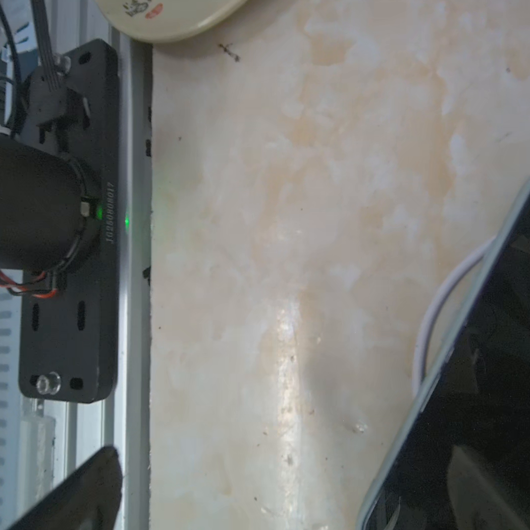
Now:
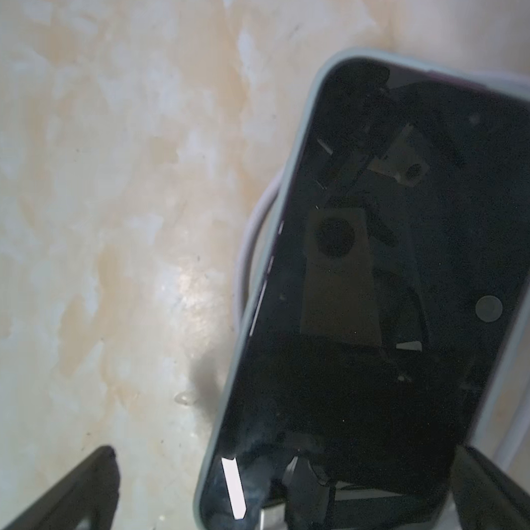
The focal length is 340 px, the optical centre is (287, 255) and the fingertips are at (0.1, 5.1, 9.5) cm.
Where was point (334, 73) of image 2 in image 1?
out of view
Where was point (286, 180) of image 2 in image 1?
[492, 260]
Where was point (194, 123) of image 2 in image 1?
[401, 199]
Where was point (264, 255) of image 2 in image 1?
[458, 321]
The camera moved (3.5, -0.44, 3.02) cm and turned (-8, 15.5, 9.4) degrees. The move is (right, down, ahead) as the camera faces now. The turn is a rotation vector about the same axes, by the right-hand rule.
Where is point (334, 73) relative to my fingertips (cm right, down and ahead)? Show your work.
In image 1: out of view, so can't triangulate
Depth by eye ≈ 9.7 cm
Right of the camera ≈ 1.3 cm
Down from the camera ≈ -4.9 cm
Offset = (right, down, depth) - fingertips = (1.3, -4.9, 9.7) - (0.1, 5.1, 9.5) = (1.2, -10.0, 0.2) cm
Between the fingers? no
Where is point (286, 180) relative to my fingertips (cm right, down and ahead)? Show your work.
In image 1: (492, 260)
Lens distortion: small
Corrected for the turn = (492, 260) rotated by (8, -15.5, -9.4) degrees = (379, 191)
Parallax in x = 379 - 286 = 93 px
Pixels from centre = 379 - 287 = 92 px
Depth = (focal length · move right - pixels from centre · move ahead) / parallax = (340 · 3.5 - 92 · 3.02) / 93 = (1190 - 277.84) / 93 = 912.16 / 93 = 9.8 cm
Right of the camera ≈ 0.0 cm
Down from the camera ≈ -2.0 cm
Offset = (right, down, depth) - fingertips = (0.0, -2.0, 9.8) - (0.1, 5.1, 9.5) = (-0.1, -7.1, 0.3) cm
Between the fingers? no
